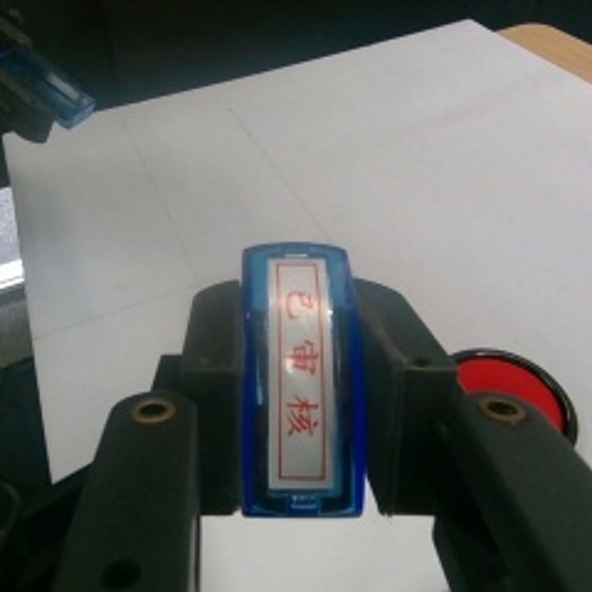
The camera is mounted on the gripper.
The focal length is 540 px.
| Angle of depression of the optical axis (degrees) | 48 deg |
